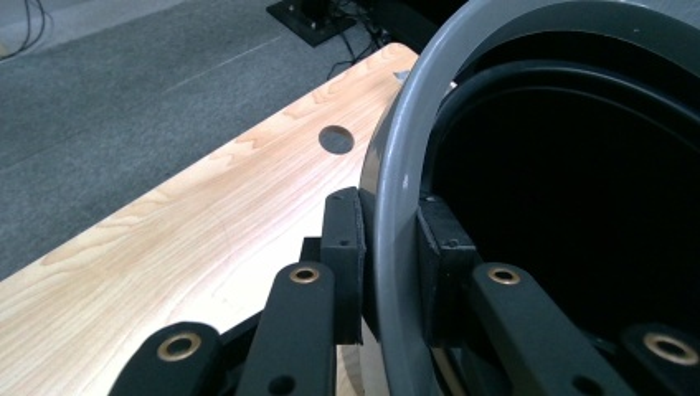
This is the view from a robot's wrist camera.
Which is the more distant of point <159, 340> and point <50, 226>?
Point <50, 226>.

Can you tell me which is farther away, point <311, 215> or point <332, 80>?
Point <332, 80>.

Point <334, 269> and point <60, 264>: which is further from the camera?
Point <60, 264>.

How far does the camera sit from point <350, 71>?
~22.3 in.

